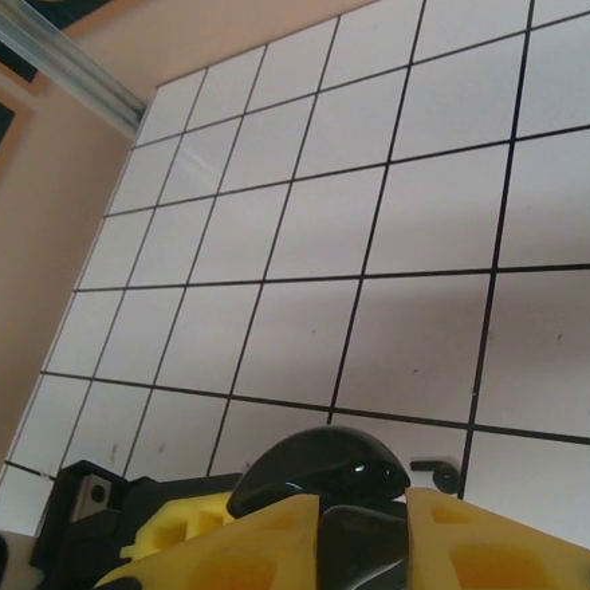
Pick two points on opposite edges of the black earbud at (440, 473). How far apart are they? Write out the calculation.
True span: about 2.6 cm
Edges: (422, 460), (459, 486)
Apparent span = sqrt((459 - 422)^2 + (486 - 460)^2) = 45 px
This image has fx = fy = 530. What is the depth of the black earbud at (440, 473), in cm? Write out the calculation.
Depth = focal length * true span / apparent span = 530 * 2.6 / 45 = 30.6 cm
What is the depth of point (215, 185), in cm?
54.1
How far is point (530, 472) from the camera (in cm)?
28.0
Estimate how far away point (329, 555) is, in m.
0.090
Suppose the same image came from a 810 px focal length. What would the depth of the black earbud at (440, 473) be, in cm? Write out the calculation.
Depth = focal length * true span / apparent span = 810 * 2.6 / 45 = 46.8 cm
